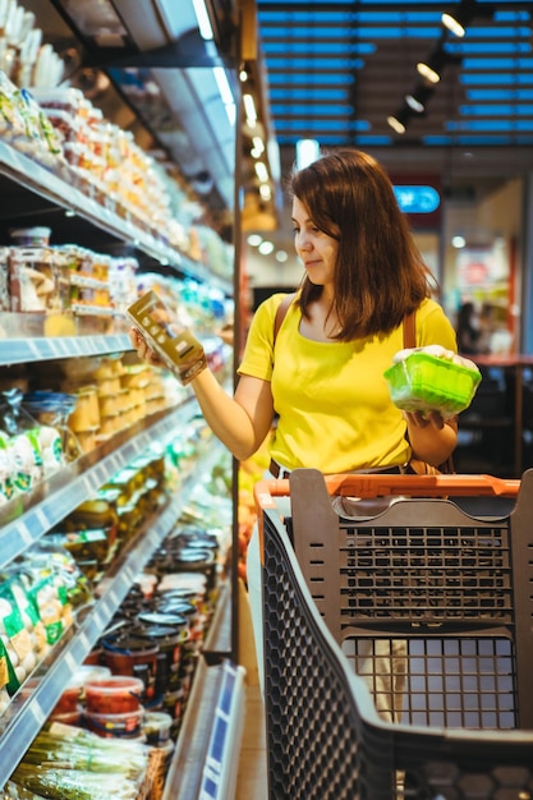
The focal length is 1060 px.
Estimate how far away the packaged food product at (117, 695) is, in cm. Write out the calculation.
Edges: (84, 696), (143, 692)
Real span ≈ 15.0 cm
Span in pixels = √((143 - 84)² + (696 - 692)²) = 59 px
Distance from the camera = focal length × real span / span in pixels = 1060 × 15.0 / 59 = 269.5 cm
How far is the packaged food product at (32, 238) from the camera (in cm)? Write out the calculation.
Edges: (9, 235), (50, 235)
Real span ≈ 9.5 cm
Span in pixels = 50 - 9 = 41 px
Distance from the camera = focal length × real span / span in pixels = 1060 × 9.5 / 41 = 245.6 cm
